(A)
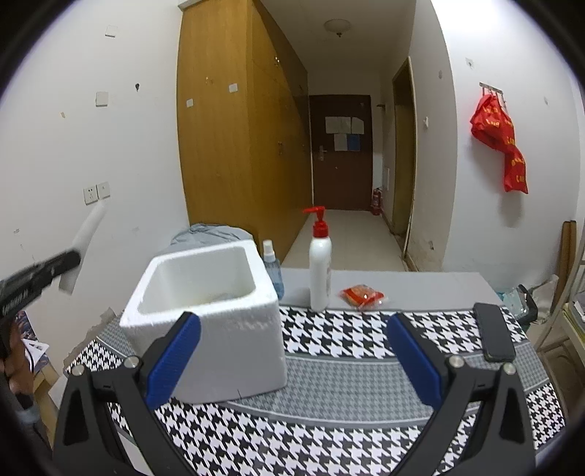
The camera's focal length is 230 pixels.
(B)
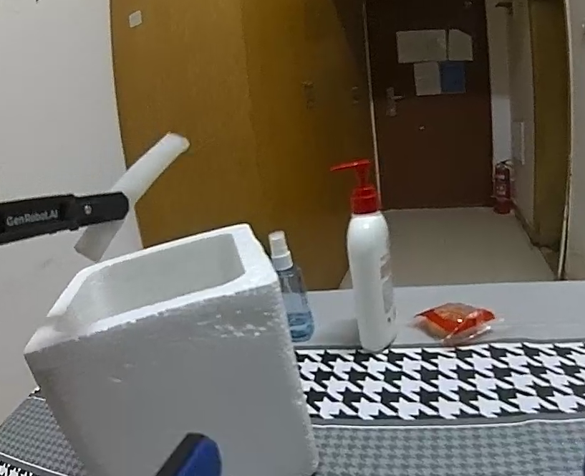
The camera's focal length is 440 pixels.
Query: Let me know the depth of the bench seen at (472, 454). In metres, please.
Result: 0.285
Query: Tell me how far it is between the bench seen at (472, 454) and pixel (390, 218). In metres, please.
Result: 3.607
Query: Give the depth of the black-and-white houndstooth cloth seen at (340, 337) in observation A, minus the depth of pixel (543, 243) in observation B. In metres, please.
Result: -2.250
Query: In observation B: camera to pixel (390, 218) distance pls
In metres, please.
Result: 3.803
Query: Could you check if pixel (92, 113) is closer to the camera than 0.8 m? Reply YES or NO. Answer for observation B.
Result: NO
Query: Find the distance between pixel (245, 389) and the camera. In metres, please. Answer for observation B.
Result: 0.269
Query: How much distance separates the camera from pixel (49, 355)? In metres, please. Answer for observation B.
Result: 0.235
